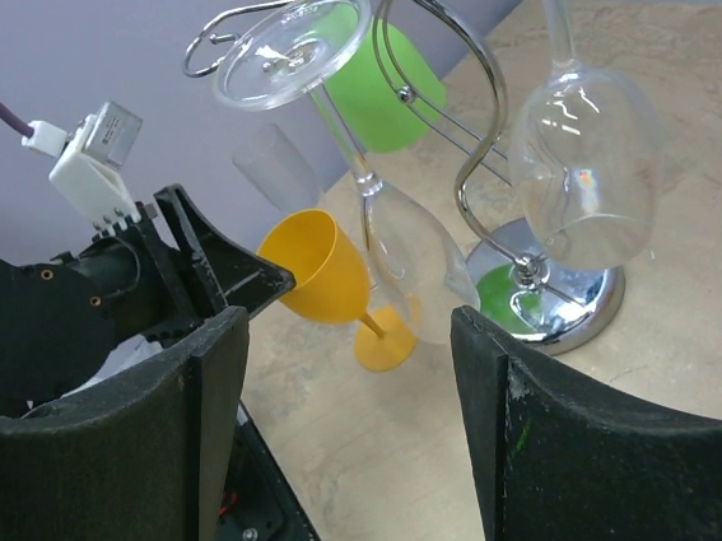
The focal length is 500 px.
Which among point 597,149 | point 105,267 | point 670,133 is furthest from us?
point 670,133

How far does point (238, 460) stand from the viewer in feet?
1.66

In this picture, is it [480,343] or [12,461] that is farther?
[480,343]

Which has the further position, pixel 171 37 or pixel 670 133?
pixel 171 37

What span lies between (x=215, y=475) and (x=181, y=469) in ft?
0.08

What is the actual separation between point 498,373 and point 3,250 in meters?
0.67

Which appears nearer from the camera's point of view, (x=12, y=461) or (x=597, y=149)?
(x=12, y=461)

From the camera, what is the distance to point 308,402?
0.53 m

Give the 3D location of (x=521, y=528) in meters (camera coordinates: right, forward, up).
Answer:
(0.029, 0.091, -0.047)

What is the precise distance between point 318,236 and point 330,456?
0.693 feet

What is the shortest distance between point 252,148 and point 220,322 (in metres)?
0.36

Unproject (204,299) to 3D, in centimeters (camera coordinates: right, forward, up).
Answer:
(-9.9, 31.4, -1.8)

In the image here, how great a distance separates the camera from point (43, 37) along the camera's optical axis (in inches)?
20.53

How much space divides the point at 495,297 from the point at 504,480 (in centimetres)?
37.8

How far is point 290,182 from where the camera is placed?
1.561ft

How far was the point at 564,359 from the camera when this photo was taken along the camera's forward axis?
1.377 ft

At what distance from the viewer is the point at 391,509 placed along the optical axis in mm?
420

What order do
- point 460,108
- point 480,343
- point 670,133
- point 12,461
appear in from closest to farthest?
1. point 12,461
2. point 480,343
3. point 670,133
4. point 460,108

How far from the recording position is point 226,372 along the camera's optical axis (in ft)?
0.41

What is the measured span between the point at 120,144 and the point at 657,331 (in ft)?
1.36

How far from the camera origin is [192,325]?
31.0cm

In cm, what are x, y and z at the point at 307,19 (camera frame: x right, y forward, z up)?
(-2.2, 19.8, 10.1)

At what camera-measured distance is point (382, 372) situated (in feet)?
1.65
